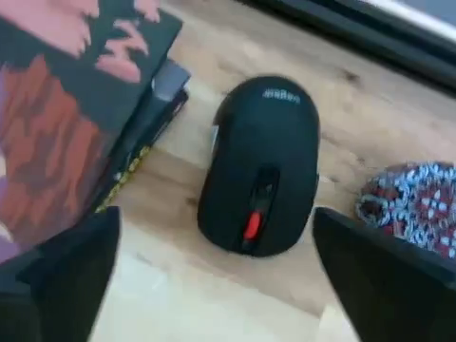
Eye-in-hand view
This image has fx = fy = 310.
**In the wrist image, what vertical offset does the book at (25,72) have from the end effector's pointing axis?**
up: 0.047 m

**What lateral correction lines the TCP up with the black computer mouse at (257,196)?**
right: 0.021 m

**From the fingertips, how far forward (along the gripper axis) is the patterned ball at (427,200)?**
0.041 m

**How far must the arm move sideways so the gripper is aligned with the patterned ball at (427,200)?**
right: 0.104 m

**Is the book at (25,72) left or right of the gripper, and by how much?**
left: 0.100 m

